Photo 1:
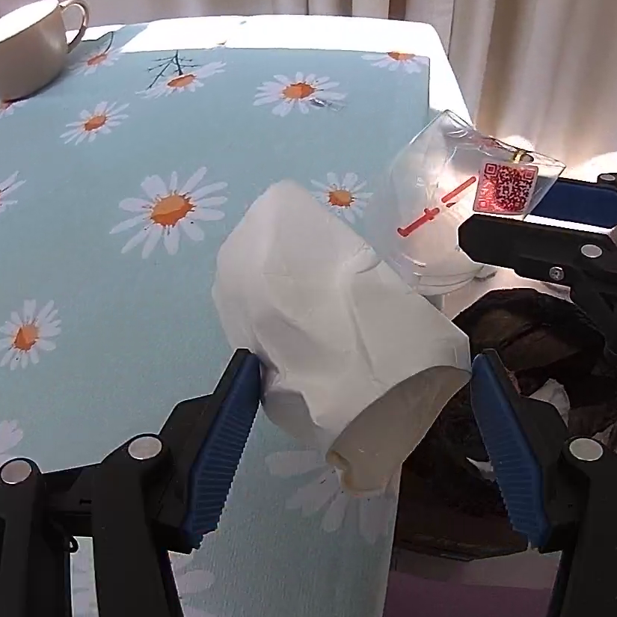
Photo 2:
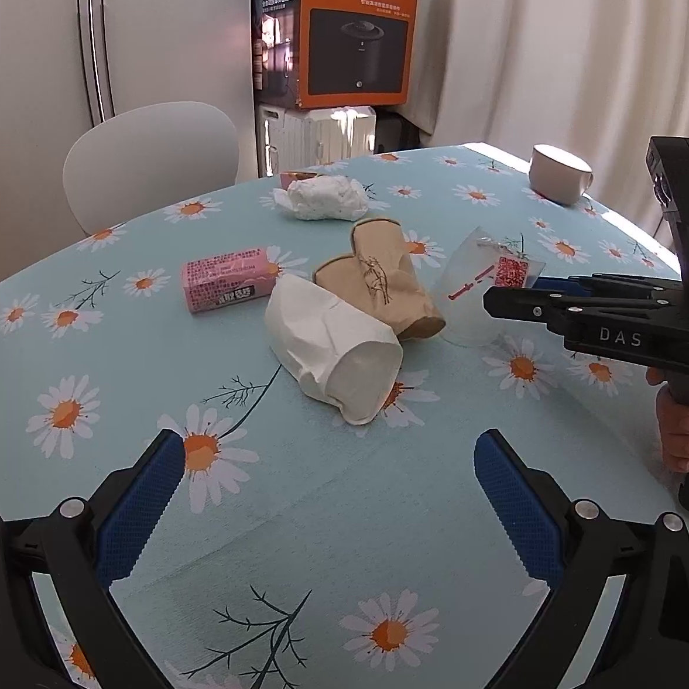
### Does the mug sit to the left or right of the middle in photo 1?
Left

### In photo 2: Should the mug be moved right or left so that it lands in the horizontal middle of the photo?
Left

